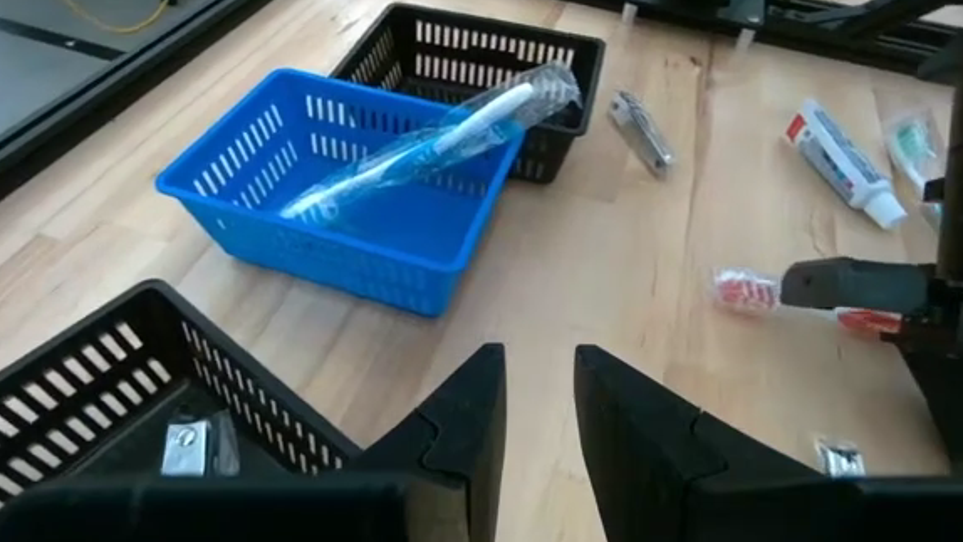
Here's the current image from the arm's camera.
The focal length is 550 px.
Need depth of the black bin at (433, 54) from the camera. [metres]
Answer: about 0.396 m
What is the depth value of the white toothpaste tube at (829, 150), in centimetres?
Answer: about 36.5 cm
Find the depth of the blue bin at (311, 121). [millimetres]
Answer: about 328 mm
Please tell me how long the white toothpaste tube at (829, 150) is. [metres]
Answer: about 0.100 m
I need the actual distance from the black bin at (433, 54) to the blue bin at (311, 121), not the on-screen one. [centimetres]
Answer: about 11.7 cm
